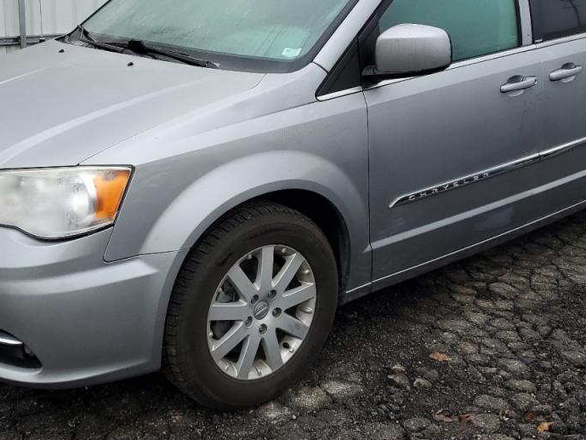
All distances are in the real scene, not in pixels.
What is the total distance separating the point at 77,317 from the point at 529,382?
176cm

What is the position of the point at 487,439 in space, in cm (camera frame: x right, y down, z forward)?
(66, 74, 302)

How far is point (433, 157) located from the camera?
138 inches

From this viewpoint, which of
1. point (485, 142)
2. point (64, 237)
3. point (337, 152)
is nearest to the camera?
point (64, 237)

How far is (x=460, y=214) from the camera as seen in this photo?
373 centimetres

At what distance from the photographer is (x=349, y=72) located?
323 centimetres

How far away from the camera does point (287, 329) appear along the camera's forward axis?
10.3ft

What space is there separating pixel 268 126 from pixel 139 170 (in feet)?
1.69

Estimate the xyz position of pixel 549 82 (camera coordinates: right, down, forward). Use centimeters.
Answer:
(117, -62, 398)

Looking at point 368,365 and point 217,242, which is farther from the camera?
point 368,365

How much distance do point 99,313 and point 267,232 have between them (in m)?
0.62

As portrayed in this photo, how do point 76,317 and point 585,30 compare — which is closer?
point 76,317

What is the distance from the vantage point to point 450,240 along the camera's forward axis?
147 inches

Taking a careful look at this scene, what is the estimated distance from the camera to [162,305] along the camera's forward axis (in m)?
2.77

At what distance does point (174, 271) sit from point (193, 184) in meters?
0.28

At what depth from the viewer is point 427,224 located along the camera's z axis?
360 cm

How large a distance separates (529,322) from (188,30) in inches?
77.5

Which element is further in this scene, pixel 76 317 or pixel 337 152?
pixel 337 152

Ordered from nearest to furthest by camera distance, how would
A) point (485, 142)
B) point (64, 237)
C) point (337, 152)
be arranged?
point (64, 237)
point (337, 152)
point (485, 142)

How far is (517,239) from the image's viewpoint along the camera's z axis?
507cm

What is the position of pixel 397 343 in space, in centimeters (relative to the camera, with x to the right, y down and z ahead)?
(44, 51, 372)

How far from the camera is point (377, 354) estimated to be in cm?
362

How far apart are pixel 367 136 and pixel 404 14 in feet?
1.85
